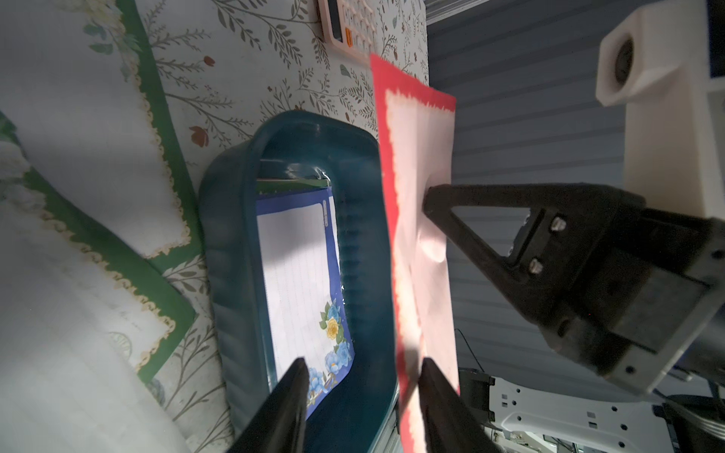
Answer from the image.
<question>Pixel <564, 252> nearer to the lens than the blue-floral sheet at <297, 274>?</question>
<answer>Yes.</answer>
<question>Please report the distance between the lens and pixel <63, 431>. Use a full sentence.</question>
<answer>Measured from the camera, pixel <63, 431> is 10.4 cm away.</answer>
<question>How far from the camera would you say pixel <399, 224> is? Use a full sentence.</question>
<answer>Along the camera's viewing axis, pixel <399, 224> is 8.9 cm out.</answer>
